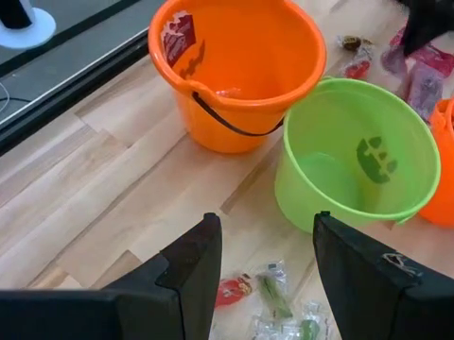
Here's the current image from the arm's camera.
How far laterally do the gripper fingers have to travel to be aligned with the green bucket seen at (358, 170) (m)? Format: JSON Count left as positive.
Answer: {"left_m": -0.134}
How far in front of the end effector tip, along its axis, is the green bucket (m)? Format: JSON
Answer: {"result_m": 0.259}
